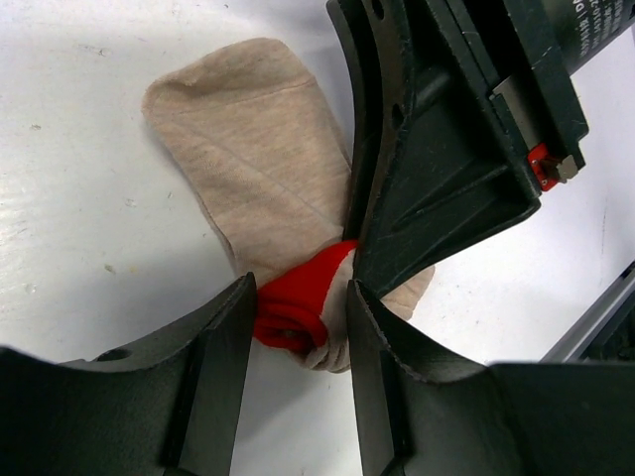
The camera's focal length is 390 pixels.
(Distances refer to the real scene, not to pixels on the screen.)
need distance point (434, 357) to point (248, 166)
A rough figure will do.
about 11 cm

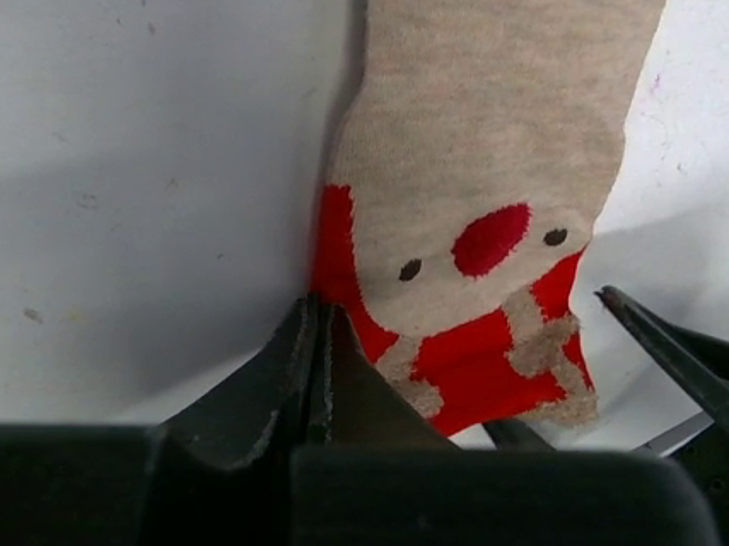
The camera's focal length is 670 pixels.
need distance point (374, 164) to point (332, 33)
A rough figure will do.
about 3 cm

